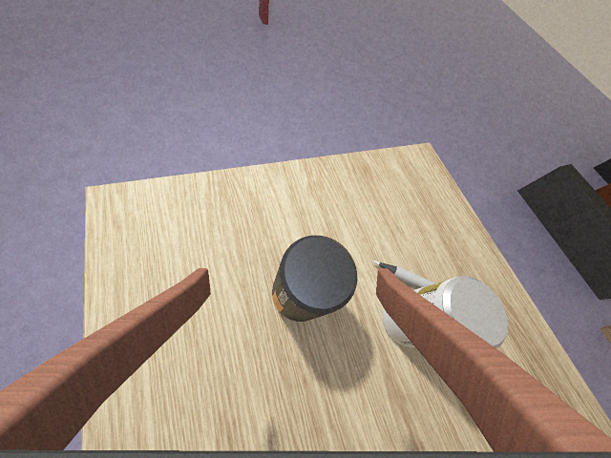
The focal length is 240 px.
### How far is the spot at column 94, row 68 to the marker at column 406, row 275?
a: 1553 mm b: 2179 mm
b

### Estimate how far from the lens the can at column 314, row 279 is.
a: 210 mm b: 140 mm
a

### Of the spot at column 63, row 31 and the marker at column 406, row 275, which sits deeper in the scene?
a: the spot at column 63, row 31 b: the marker at column 406, row 275
a

### From the camera's point of view, which is nearer: the spot at column 131, row 226 or the spot at column 288, row 148?
a: the spot at column 131, row 226 b: the spot at column 288, row 148
a

### Estimate the distance from the camera to the spot at column 510, row 323.
a: 107 mm b: 159 mm c: 237 mm d: 352 mm
d

### How much distance separates the camera from the spot at column 18, row 1?
a: 1010 mm b: 1612 mm c: 397 mm d: 633 mm
b

### is the spot at column 94, row 68 further away than 2300 mm from cam
a: Yes b: No
b

